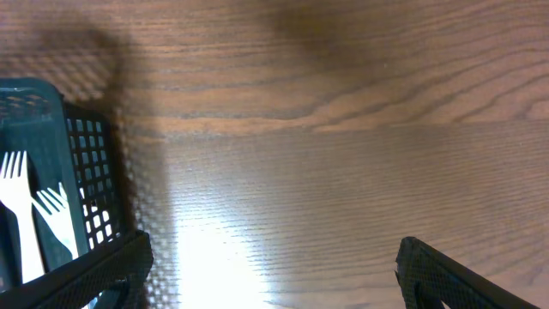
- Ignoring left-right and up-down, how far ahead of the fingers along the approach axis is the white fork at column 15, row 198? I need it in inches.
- about 5.3 in
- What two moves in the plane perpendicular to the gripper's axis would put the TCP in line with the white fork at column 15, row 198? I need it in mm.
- 229 mm to the left / 68 mm down
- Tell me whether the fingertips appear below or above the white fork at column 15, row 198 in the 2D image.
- below
